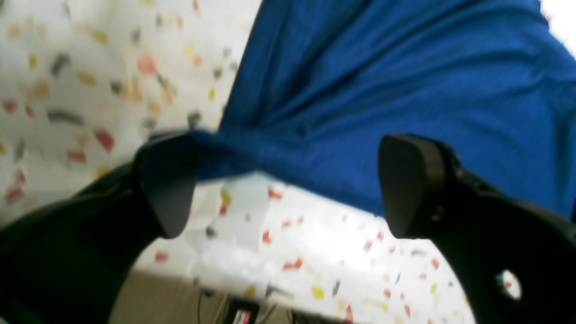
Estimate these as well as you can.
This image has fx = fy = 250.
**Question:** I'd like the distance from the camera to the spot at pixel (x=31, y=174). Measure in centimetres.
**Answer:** 14.5 cm

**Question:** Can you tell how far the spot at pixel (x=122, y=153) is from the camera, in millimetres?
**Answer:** 166 mm

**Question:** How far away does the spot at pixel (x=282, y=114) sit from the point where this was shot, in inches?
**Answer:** 7.8 in

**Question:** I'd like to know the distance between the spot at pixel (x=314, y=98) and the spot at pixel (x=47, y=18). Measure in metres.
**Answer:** 0.186 m

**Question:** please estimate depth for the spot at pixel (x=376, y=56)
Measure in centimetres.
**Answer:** 22.1 cm

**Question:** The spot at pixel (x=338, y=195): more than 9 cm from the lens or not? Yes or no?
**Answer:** yes

